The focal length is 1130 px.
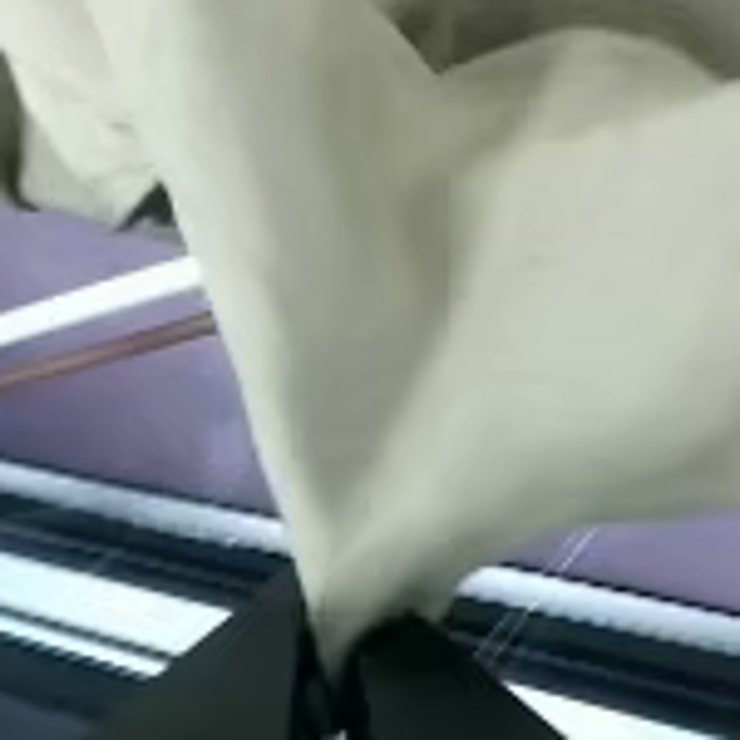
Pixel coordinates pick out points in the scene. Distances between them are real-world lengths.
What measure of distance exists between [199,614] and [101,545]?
0.176 ft

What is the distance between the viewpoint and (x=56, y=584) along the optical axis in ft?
1.587

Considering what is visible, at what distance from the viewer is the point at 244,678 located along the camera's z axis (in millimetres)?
120

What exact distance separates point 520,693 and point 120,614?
0.175m

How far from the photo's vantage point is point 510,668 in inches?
15.85

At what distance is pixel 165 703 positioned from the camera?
0.371 feet

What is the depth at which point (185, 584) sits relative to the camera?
45.3 centimetres

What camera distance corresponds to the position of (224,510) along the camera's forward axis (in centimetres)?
43.9

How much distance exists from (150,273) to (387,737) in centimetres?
33.5

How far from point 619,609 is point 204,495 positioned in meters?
0.164

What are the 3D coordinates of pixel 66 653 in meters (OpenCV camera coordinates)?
(-0.135, 0.126, 0.491)

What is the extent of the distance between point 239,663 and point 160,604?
35.0 cm

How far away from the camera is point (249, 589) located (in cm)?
44.2

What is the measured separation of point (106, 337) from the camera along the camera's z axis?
17.44 inches

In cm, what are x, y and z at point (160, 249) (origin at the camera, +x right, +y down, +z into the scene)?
(-7.8, -4.5, 42.1)

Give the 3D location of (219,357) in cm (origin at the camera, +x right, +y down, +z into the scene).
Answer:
(-5.6, -0.5, 42.3)

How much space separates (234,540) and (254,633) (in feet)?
1.019

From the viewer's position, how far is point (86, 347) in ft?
1.472
